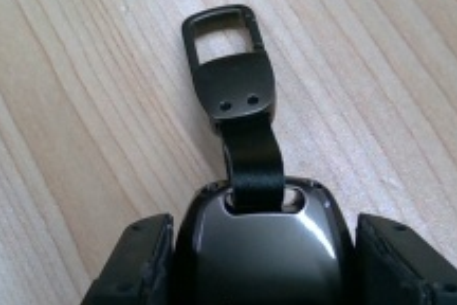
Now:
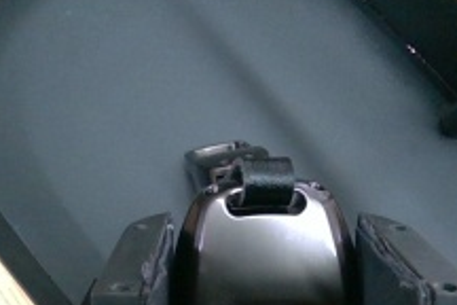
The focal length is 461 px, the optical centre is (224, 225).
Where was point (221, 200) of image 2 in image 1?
moved
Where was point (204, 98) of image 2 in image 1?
out of view
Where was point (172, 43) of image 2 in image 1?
out of view
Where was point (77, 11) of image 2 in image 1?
out of view
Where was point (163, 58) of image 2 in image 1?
out of view
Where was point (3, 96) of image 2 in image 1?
out of view
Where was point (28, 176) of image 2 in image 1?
out of view
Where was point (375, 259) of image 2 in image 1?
on the gripper
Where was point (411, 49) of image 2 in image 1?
out of view
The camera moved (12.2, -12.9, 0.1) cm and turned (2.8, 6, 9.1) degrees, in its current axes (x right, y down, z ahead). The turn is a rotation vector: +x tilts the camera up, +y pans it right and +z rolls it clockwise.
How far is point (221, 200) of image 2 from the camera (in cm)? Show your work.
In image 1: it moved, so can't triangulate
Depth ≈ 9.0 cm
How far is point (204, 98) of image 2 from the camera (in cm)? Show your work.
In image 1: out of view, so can't triangulate
Depth ≈ 16.4 cm
